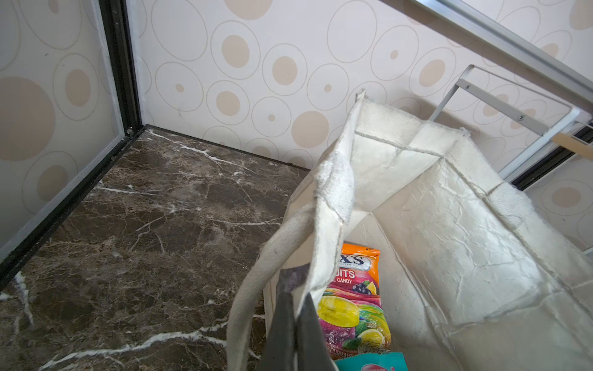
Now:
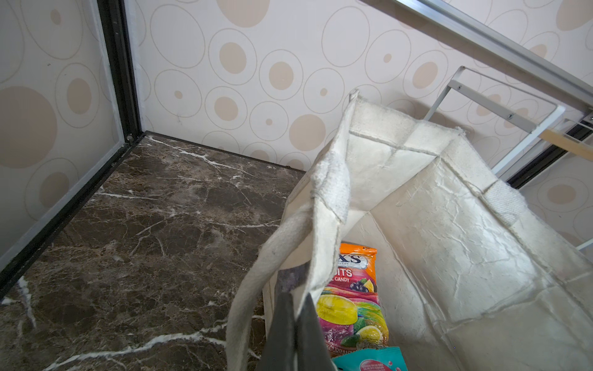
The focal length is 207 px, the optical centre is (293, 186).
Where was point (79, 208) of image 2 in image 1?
[78, 202]
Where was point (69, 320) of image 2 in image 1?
[67, 317]
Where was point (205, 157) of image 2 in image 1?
[206, 152]
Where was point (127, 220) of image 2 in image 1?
[126, 215]
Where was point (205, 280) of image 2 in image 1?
[205, 278]
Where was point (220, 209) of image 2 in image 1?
[221, 206]
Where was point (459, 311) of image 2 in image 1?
[461, 314]
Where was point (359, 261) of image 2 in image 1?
[361, 262]
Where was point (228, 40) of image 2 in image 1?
[231, 32]
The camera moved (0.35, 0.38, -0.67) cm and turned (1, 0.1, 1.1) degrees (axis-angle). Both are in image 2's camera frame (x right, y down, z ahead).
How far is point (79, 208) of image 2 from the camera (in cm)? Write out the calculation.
In image 1: (78, 202)
Lens distortion: small
Without the rotation = (78, 202) rotated by (-1, -0.1, -1.1) degrees = (77, 210)
Shift in x = 77 − 79 = -2 px, too small to triangulate
Depth ≈ 33.3 cm
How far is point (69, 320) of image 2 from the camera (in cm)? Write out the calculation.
In image 1: (67, 317)
Lens distortion: small, but non-square pixels can throw off triangulation
Depth ≈ 24.2 cm
